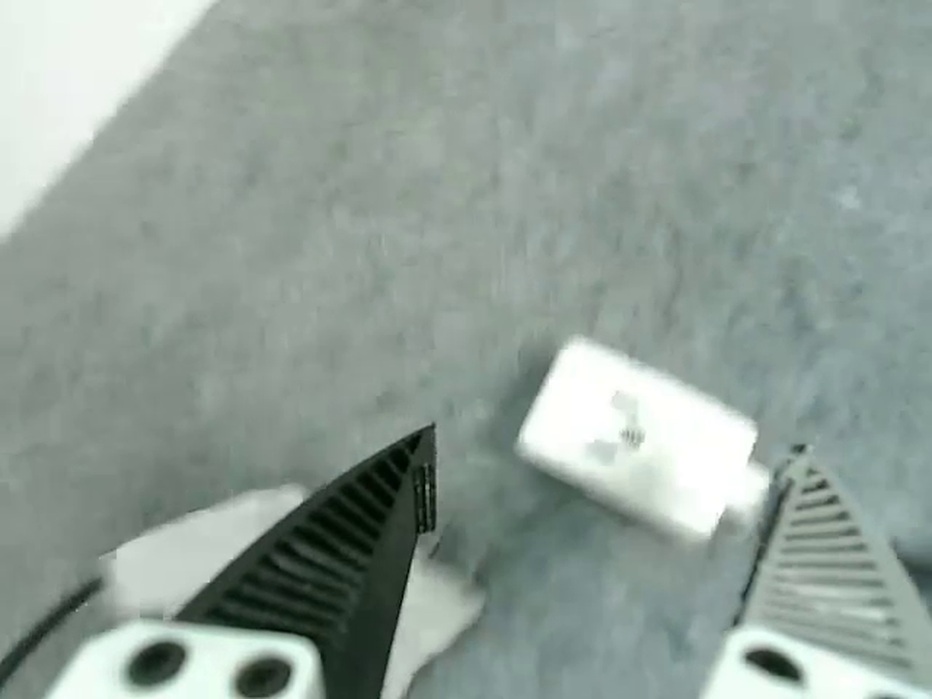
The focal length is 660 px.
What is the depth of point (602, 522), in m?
0.17
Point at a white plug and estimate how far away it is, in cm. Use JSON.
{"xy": [616, 428], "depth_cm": 15.3}
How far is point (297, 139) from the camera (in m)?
0.22
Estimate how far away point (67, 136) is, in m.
0.24
